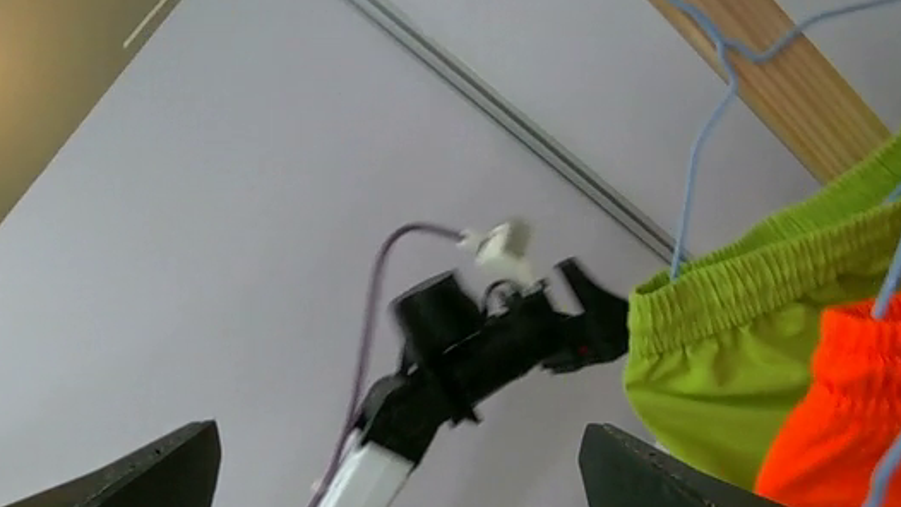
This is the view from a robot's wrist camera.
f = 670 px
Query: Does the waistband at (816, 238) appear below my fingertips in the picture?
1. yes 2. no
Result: 2
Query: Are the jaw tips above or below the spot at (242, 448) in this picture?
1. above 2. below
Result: 1
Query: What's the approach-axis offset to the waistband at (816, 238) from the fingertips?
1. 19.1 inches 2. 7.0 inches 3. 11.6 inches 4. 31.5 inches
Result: 2
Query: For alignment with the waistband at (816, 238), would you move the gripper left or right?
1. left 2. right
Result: 2
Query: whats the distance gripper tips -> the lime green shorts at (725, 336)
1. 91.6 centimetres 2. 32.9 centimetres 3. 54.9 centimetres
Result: 2
